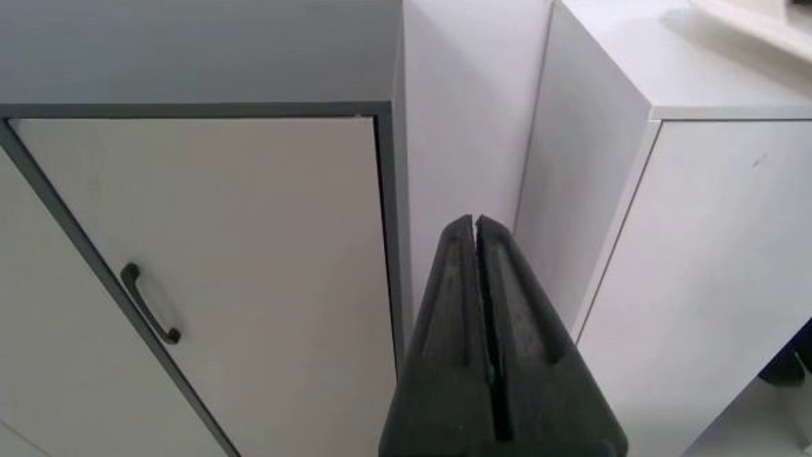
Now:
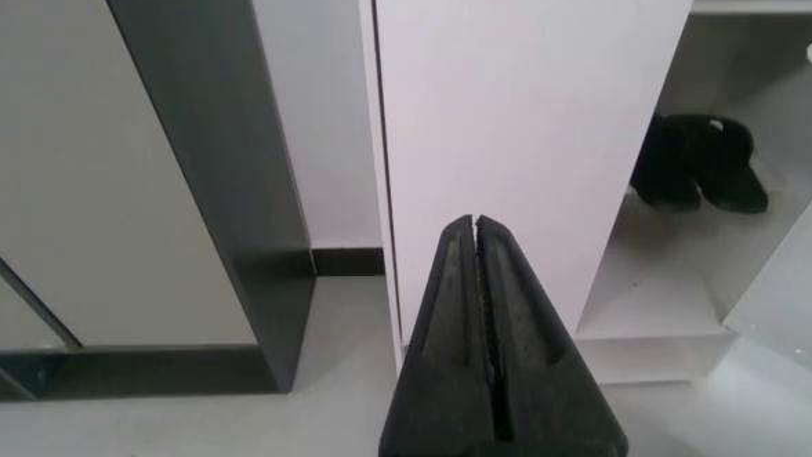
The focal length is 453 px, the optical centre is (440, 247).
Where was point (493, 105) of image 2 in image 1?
[664, 343]
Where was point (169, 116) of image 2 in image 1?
[403, 353]
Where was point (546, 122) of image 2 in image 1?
[702, 350]
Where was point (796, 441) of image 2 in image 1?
out of view
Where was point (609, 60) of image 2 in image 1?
[764, 318]
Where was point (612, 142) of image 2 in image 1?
[750, 358]
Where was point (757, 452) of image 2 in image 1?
out of view
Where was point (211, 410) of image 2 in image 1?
out of view
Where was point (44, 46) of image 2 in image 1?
[329, 324]
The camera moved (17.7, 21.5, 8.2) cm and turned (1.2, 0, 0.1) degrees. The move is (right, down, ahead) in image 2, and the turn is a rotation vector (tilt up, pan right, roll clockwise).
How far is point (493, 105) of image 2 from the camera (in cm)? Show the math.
Match in image 1: (664, 343)
Lens distortion: small
Without the rotation = (664, 343) rotated by (-1.2, 0, -0.1) degrees = (665, 353)
Parallax in y = 353 - 105 = 248 px
Pixels from centre = 353 - 247 = 106 px
Depth = (focal length × move down - pixels from centre × move ahead) / parallax = (453 × 21.5 - 106 × 8.2) / 248 = (9739.5 - 869.2) / 248 = 8870.3 / 248 = 35.8 cm
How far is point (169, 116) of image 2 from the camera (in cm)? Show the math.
Match in image 1: (403, 353)
Lens distortion: small
Without the rotation = (403, 353) rotated by (-1.2, 0, -0.1) degrees = (403, 363)
Parallax in y = 363 - 116 = 247 px
Pixels from centre = 363 - 247 = 116 px
Depth = (focal length × move down - pixels from centre × move ahead) / parallax = (453 × 21.5 - 116 × 8.2) / 247 = (9739.5 - 951.2) / 247 = 8788.3 / 247 = 35.6 cm
